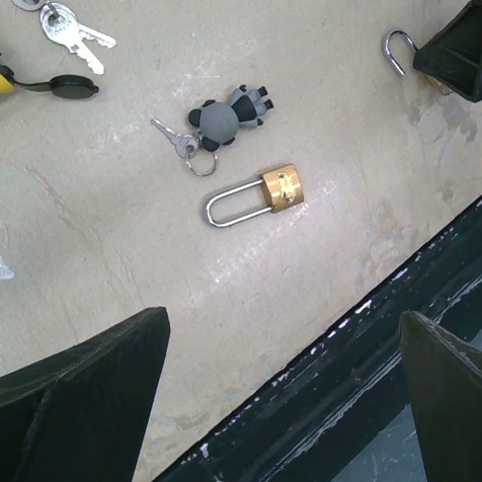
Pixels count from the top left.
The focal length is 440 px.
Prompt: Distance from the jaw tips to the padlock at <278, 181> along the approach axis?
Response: Around 16.4 centimeters

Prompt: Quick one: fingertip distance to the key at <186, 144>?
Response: Around 18.4 centimeters

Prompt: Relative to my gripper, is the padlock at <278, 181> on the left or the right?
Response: Left

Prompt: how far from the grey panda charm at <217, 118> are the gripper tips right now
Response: Around 18.2 centimeters

